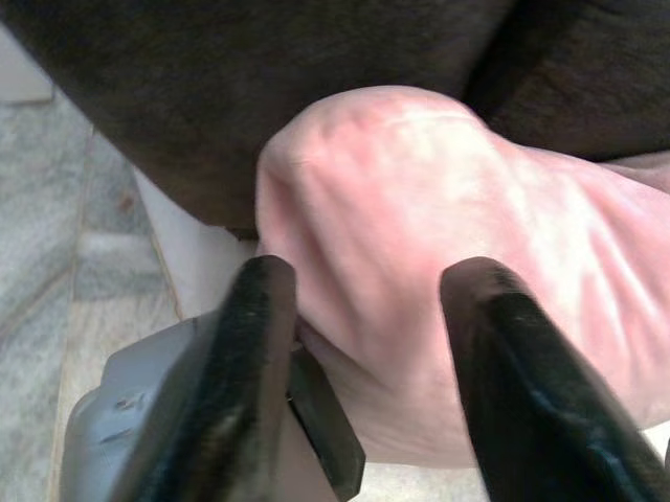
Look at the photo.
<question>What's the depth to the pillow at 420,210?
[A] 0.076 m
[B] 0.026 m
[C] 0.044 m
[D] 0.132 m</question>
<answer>[D]</answer>
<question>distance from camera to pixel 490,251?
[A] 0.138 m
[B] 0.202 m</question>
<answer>[A]</answer>
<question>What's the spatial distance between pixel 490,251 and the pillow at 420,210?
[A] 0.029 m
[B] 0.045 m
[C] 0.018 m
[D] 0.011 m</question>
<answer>[A]</answer>
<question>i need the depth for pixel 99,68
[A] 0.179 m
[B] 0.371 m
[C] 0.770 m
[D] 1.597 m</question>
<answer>[A]</answer>
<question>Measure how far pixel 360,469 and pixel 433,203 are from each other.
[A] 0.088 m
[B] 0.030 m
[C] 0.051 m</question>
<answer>[A]</answer>
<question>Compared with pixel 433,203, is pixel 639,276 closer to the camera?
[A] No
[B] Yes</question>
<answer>[A]</answer>
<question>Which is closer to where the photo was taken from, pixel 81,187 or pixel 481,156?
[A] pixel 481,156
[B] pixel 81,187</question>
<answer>[A]</answer>
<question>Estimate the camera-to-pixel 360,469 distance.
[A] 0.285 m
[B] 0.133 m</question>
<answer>[B]</answer>
